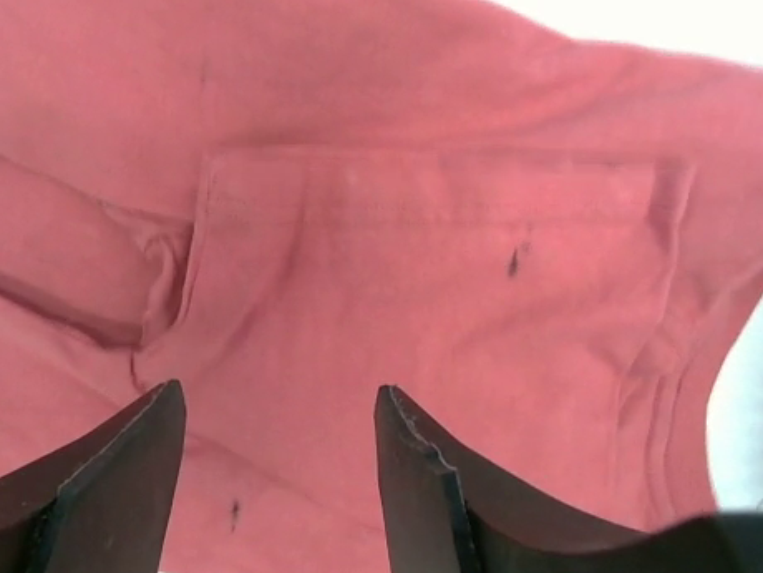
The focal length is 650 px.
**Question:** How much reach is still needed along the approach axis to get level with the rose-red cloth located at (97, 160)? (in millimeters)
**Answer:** 121mm

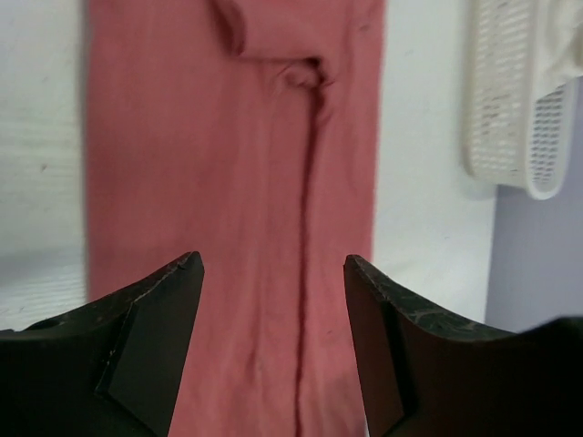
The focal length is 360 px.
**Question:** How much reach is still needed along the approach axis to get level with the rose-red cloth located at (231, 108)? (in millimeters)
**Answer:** 137mm

